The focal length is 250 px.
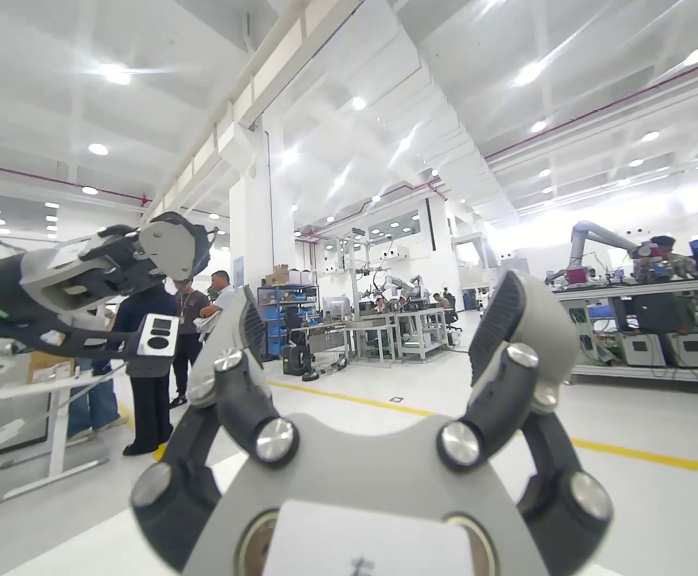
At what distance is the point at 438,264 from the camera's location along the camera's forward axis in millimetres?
6186

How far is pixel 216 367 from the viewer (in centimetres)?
7.7

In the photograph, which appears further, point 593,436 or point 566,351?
point 593,436

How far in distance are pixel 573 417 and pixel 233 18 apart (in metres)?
5.178

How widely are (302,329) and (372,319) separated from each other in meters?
1.222

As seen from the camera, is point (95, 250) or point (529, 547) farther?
point (95, 250)

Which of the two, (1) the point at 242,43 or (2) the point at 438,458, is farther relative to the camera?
(1) the point at 242,43

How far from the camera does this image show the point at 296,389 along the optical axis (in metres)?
3.068

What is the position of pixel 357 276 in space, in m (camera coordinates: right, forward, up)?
(-0.229, 4.707, -0.135)

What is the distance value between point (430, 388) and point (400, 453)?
2959 millimetres

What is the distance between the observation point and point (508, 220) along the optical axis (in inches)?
258.72

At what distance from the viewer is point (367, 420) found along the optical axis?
2096mm

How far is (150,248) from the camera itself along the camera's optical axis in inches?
8.48

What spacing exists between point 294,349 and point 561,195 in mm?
7143

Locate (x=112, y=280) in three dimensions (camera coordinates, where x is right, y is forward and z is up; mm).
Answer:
(-211, 199, -9)

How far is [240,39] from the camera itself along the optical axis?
9.469 ft

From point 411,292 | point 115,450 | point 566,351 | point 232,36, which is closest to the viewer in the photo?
point 566,351

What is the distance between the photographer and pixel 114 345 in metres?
0.261

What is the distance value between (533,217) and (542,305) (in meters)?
7.760

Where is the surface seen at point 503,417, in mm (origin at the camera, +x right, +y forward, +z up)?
(34, 63, -38)

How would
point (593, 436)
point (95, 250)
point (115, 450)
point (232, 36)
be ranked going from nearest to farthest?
point (95, 250), point (593, 436), point (115, 450), point (232, 36)

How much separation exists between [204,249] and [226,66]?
161.59 inches

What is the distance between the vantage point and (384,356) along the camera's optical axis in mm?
4142
